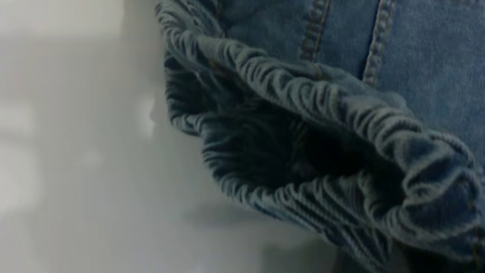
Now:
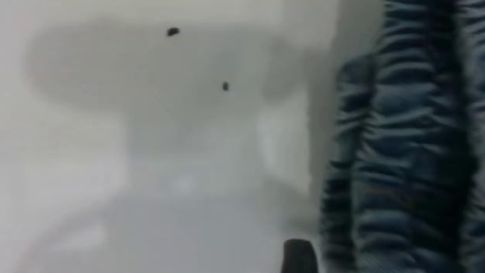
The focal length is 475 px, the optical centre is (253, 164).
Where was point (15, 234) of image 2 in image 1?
out of view
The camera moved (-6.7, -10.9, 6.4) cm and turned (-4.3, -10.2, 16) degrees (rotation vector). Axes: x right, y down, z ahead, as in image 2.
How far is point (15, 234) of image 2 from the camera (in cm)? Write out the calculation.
Same point in image 1: out of view, so can't triangulate
Depth by eye ≈ 15.6 cm
